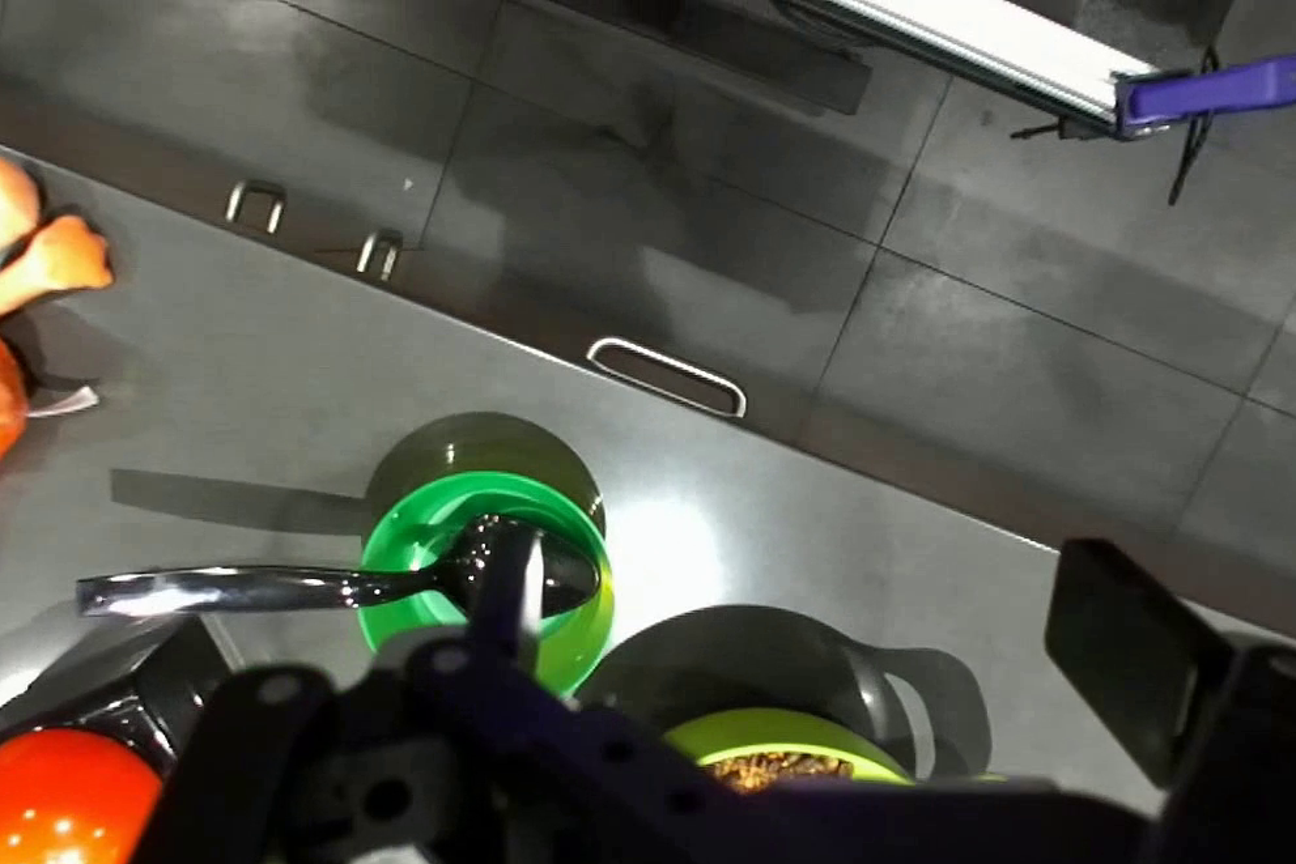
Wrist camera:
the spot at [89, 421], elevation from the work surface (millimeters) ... 0
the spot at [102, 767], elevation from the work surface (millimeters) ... 94
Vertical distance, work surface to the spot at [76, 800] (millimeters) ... 106
